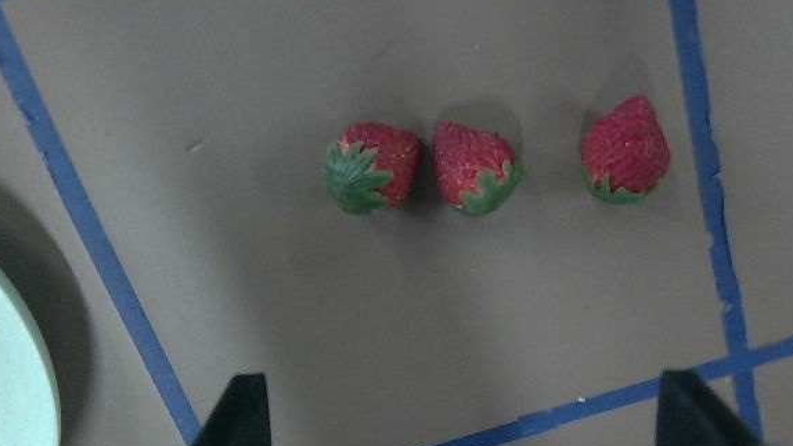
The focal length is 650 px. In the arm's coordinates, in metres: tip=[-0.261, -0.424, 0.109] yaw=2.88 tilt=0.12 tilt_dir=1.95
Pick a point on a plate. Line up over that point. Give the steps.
Plate: at (8, 382)
Spot straight below the gripper: (430, 247)
Offset right in the image ≈ -0.165 m
Offset up in the image ≈ -0.042 m
Image right, in the arm's axes = (cos(yaw), sin(yaw)) = (cos(2.88), sin(2.88)) = (-0.966, 0.259)
Image up, in the arm's axes = (-sin(yaw), cos(yaw)) = (-0.259, -0.966)
Move = offset right · image right + offset up · image up = -0.165 · (-0.966, 0.259) + (-0.042) · (-0.259, -0.966) = (0.170, -0.002) m
Goal = tip + move = (-0.261, -0.424) + (0.170, -0.002) = (-0.091, -0.426) m
Distance to move = √(0.170² + (-0.002)²) = 0.170 m
Lined up before moving (within 0.02 m)? 0.170 ≥ 0.02, so no
